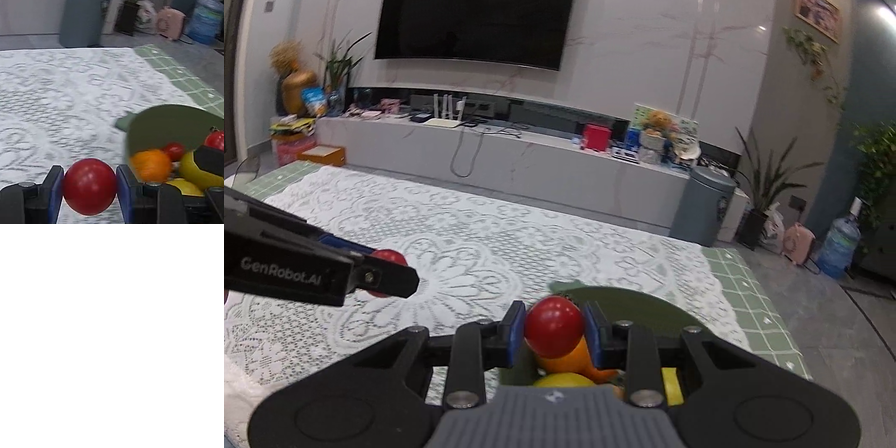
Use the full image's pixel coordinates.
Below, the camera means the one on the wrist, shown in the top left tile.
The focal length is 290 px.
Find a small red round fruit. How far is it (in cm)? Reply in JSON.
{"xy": [90, 186], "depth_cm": 13.9}
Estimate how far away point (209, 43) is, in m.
2.403
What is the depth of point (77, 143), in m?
0.382
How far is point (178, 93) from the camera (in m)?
0.570
